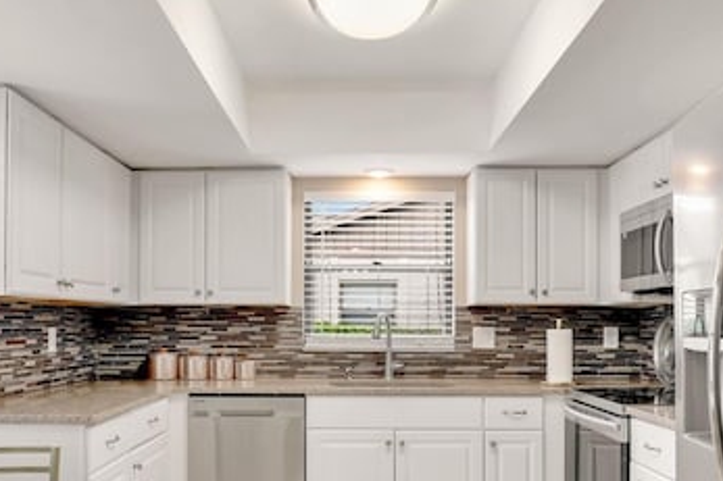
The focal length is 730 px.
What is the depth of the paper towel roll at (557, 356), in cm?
403.1
